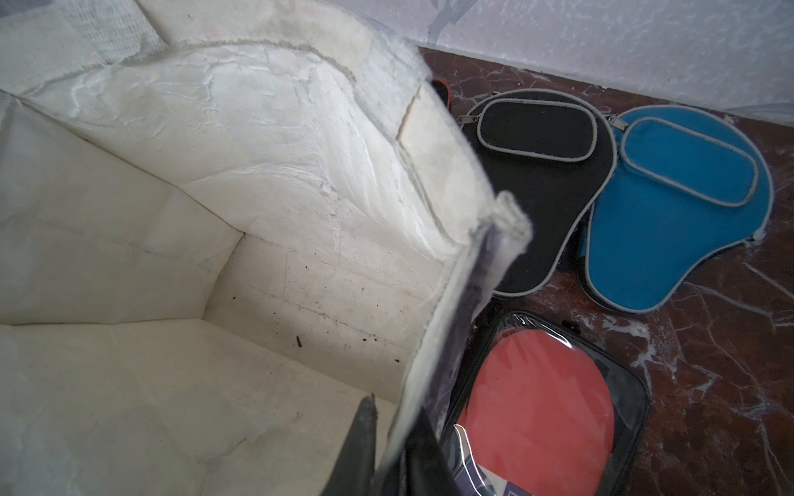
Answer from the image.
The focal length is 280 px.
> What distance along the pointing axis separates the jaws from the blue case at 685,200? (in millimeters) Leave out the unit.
262
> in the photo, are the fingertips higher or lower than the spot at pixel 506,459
higher
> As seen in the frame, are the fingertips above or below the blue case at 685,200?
below
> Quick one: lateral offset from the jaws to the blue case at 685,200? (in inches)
13.9 right
